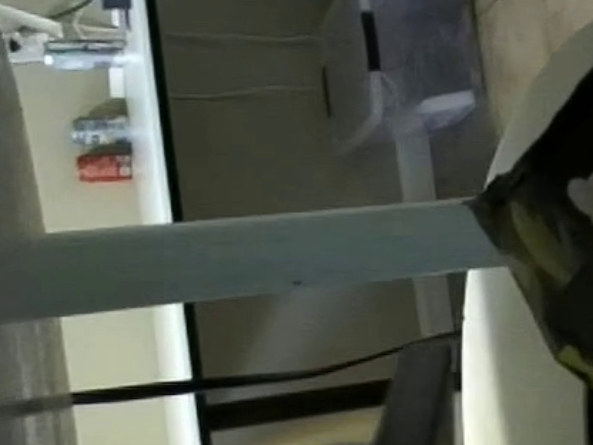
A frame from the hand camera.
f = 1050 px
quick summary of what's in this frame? A sideways, blurry view of a white-edged surface with a couple of cans on it, a long pale grey beam across the frame, and a see-through plastic bin in the background.
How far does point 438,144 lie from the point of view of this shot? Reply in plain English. Its depth is about 2.87 metres.
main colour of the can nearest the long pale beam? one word Red
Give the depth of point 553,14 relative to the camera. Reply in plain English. Roughly 2.06 metres.
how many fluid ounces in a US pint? A US pint is 16 US fluid ounces.
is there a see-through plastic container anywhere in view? Yes, there's one near the top, right of center.
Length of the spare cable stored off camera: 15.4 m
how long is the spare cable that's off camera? 15.4 m
